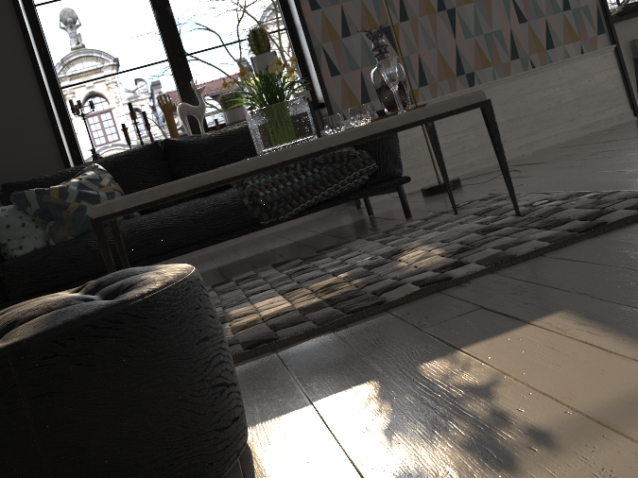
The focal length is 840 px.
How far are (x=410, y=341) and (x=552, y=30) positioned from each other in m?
4.90

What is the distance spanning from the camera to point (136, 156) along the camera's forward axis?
461cm

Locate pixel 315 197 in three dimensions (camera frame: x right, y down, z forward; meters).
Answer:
(-0.02, -0.20, 4.09)

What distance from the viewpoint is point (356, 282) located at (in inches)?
107

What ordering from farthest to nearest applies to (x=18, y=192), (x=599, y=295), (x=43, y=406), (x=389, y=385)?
1. (x=18, y=192)
2. (x=599, y=295)
3. (x=389, y=385)
4. (x=43, y=406)

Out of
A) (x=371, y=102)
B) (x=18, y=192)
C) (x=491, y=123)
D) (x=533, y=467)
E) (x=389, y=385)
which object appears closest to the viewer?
(x=533, y=467)

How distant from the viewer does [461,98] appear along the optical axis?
298cm

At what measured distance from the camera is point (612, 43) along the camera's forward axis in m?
6.23

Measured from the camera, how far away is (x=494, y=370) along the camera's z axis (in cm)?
149

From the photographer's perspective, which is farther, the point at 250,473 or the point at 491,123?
the point at 491,123

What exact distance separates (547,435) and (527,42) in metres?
5.41

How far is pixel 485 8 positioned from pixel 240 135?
8.02 ft

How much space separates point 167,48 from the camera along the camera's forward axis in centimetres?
586

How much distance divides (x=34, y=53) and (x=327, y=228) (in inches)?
88.9

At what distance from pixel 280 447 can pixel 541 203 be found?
78.7 inches

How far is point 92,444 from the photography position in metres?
1.17

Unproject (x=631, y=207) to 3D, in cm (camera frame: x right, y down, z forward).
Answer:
(95, -9, 248)

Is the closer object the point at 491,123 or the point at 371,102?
the point at 491,123

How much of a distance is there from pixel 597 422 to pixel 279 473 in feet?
1.63

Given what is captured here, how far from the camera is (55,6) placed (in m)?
34.9

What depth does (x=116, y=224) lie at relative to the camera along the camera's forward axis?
3.46 m

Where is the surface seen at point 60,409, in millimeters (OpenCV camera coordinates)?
(-342, 224, 1152)

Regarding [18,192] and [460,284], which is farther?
[18,192]
